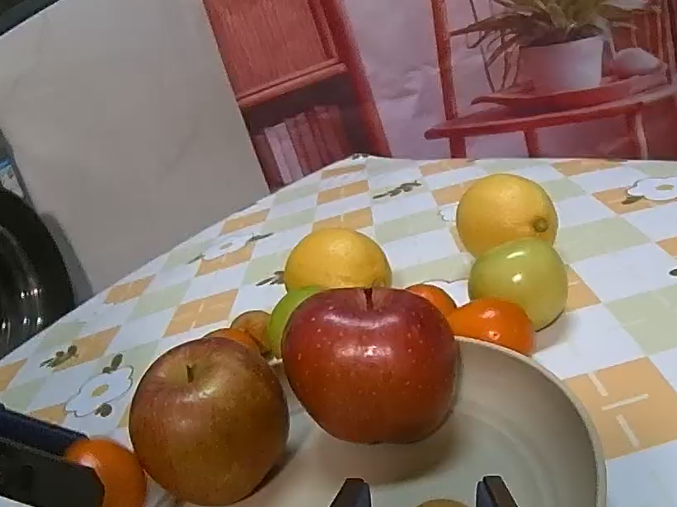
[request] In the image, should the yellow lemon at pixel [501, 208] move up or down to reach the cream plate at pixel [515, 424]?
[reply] Down.
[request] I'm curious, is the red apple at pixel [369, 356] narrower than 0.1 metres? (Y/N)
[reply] Y.
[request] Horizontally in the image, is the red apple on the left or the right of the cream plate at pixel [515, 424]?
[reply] Left.
